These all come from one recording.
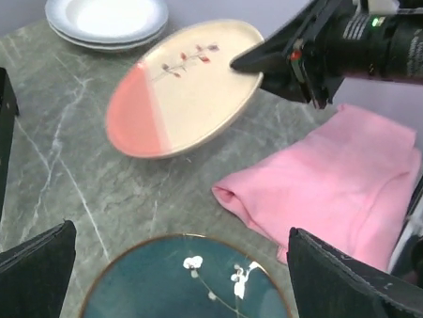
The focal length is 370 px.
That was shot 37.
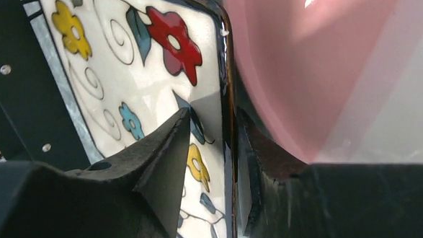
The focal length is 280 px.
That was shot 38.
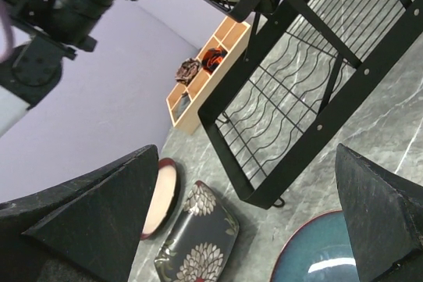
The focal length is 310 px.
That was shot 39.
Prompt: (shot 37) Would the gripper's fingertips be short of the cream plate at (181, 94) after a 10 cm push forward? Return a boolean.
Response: True

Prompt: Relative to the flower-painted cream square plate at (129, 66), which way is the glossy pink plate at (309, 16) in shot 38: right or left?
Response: Right.

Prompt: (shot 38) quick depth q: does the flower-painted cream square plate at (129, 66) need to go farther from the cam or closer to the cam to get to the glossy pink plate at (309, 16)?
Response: Closer.

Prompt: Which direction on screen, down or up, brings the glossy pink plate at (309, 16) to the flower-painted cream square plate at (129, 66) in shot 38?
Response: Down.

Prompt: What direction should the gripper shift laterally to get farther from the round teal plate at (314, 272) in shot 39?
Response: Left.

